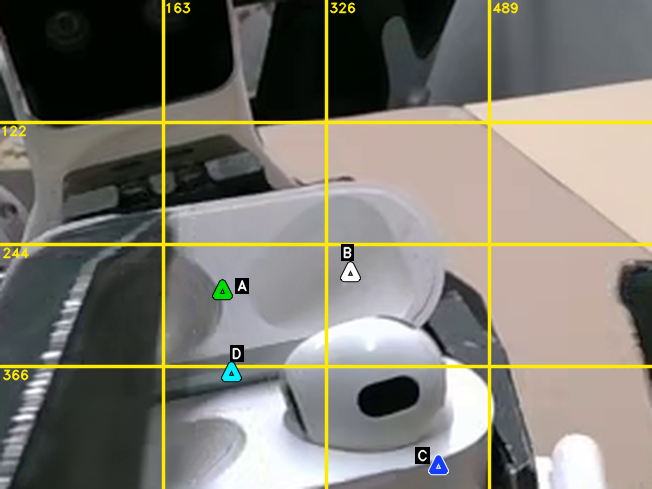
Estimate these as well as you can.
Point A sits 5.3 inches from the camera.
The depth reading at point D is 4.9 inches.
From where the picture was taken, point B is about 5.5 inches away.
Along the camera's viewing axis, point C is 4.0 inches out.
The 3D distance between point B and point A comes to 0.8 inches.
